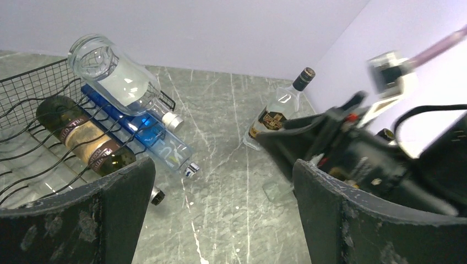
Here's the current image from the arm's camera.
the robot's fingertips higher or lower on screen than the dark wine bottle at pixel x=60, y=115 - Lower.
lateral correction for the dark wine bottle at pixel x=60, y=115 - Left.
